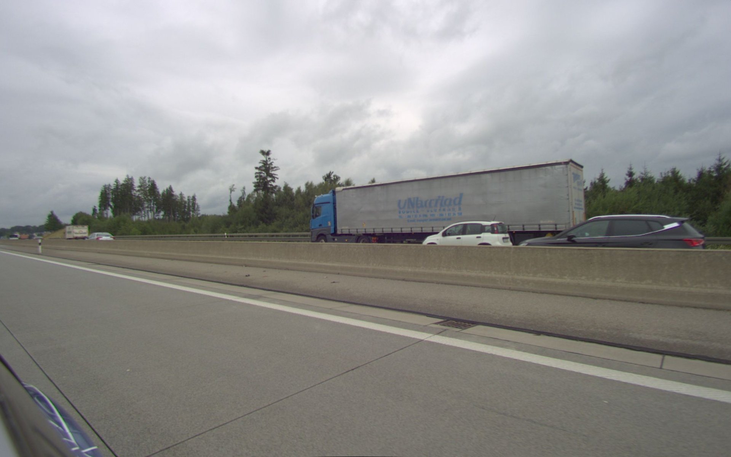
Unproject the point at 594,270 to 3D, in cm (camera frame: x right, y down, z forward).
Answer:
(430, 77, 695)

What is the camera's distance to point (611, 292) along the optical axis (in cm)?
672

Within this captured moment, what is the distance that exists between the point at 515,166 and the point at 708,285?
11.8 meters

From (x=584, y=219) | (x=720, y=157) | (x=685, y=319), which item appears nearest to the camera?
(x=685, y=319)

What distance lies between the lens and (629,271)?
6.63 meters

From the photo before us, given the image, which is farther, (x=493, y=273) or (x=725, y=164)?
(x=725, y=164)

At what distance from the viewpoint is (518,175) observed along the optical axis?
55.9ft

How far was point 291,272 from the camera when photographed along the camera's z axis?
12.4 metres

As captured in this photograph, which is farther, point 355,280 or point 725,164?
point 725,164

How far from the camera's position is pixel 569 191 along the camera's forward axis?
51.6 feet

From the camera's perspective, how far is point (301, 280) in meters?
10.9

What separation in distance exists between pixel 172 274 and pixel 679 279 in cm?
1434

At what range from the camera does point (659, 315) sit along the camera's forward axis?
18.9 feet

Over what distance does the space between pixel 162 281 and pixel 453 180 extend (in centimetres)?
1365

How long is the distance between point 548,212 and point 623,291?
10357 millimetres

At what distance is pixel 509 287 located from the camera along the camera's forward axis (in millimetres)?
7860

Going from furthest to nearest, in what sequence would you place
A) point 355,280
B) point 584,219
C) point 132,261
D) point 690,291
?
1. point 132,261
2. point 584,219
3. point 355,280
4. point 690,291

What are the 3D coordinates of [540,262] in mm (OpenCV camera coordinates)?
(3591, 676, 7572)

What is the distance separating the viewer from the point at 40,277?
13885 mm

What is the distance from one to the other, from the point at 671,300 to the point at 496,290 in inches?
110

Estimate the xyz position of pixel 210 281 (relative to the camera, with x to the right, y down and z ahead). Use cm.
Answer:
(-466, 164, 1185)

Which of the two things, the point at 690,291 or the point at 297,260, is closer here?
the point at 690,291

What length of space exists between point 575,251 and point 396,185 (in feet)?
47.8
